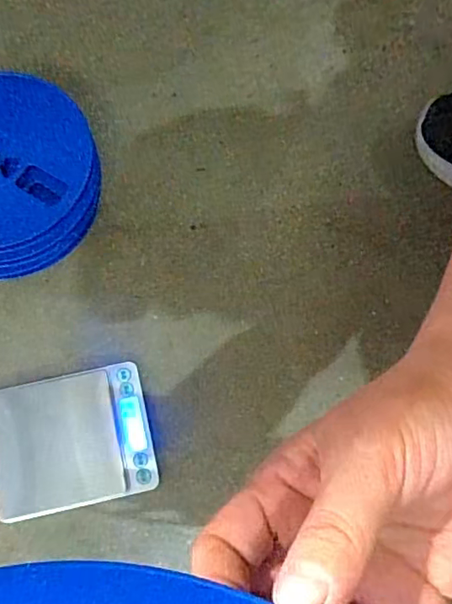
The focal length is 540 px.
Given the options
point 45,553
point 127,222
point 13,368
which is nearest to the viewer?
point 45,553

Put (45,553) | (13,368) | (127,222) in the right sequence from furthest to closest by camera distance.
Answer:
1. (127,222)
2. (13,368)
3. (45,553)

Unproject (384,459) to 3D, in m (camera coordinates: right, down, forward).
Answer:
(0.048, 0.048, 0.168)

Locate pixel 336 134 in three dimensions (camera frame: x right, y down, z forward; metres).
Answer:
(0.107, -0.163, 0.545)

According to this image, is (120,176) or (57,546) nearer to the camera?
(57,546)

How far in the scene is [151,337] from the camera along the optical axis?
18.51 inches

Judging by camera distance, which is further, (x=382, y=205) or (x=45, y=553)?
(x=382, y=205)

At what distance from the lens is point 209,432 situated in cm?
44.7

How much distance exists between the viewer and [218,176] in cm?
52.6

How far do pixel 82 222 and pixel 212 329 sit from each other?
0.15 meters

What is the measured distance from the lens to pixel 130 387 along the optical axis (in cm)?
44.4

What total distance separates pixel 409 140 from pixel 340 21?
156 millimetres

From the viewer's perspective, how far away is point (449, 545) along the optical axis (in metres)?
0.19

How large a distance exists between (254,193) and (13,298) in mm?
242

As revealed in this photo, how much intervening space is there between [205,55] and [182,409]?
360 mm

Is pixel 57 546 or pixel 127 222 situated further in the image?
pixel 127 222

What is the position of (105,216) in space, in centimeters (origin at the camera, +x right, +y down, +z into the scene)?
(-11.1, -7.8, 49.8)

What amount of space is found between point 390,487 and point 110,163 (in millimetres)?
428

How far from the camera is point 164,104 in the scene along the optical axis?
0.55 metres

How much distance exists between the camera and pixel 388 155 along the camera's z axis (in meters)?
0.54

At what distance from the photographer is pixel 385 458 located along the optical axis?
0.17 metres

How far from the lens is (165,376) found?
45.7 cm

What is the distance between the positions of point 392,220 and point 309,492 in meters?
0.38
